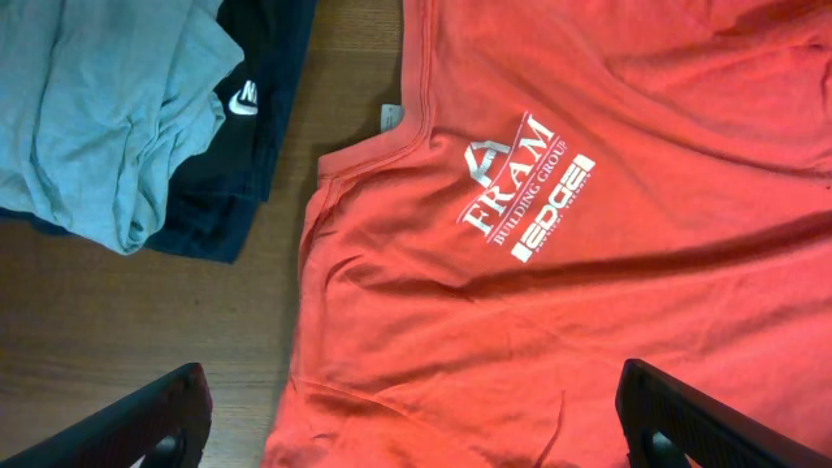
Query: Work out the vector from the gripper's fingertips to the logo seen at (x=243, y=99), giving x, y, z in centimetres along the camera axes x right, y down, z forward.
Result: (-11.6, -12.5, 18.9)
